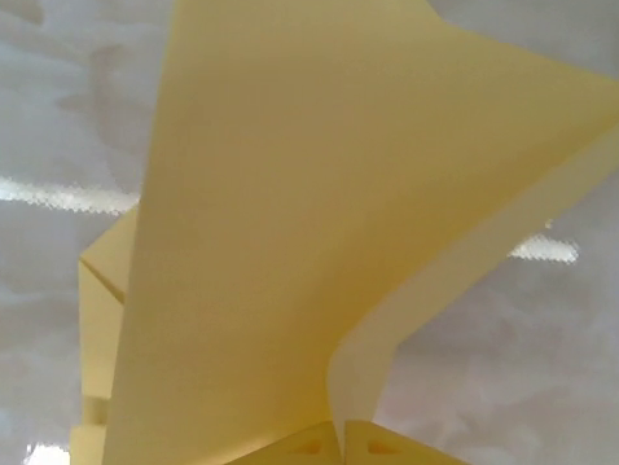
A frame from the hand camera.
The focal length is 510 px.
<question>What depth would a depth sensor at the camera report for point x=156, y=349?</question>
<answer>~4.8 inches</answer>
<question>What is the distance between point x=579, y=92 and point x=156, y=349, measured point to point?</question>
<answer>~4.6 inches</answer>
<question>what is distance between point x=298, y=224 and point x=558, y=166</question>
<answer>~2.5 inches</answer>
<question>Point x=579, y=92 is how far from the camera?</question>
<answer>~4.6 inches</answer>
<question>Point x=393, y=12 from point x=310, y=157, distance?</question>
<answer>~1.5 inches</answer>
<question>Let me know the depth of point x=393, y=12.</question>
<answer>~4.6 inches</answer>
